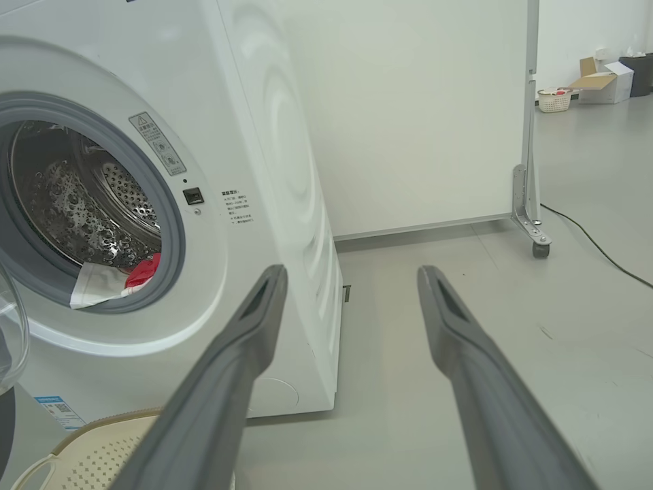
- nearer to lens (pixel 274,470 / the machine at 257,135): The machine at 257,135
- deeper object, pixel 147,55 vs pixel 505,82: Pixel 505,82
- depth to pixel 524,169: 0.959 m
